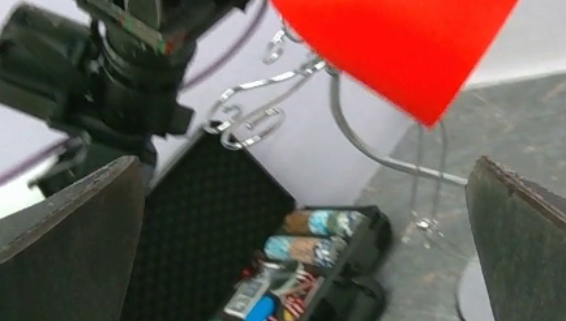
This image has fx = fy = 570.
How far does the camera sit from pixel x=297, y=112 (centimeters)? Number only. 99.6
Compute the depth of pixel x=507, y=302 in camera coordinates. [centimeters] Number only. 12.0
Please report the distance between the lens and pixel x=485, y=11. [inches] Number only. 6.4
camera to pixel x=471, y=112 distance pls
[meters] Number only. 0.894
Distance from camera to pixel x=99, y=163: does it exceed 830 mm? No.
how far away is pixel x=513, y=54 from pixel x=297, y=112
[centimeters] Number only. 37.3
